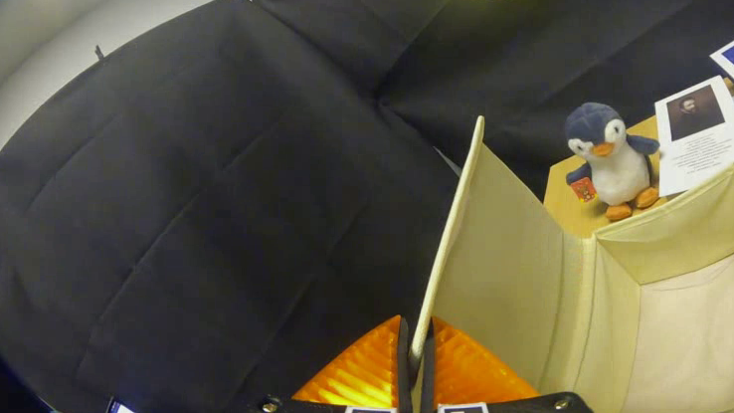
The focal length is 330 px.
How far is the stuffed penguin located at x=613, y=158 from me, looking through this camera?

0.399 m

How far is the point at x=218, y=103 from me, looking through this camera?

0.812 m

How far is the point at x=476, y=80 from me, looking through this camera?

0.817 m

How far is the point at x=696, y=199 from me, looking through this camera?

0.197 m

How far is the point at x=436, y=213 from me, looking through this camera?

0.984 m

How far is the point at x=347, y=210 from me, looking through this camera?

0.879 m

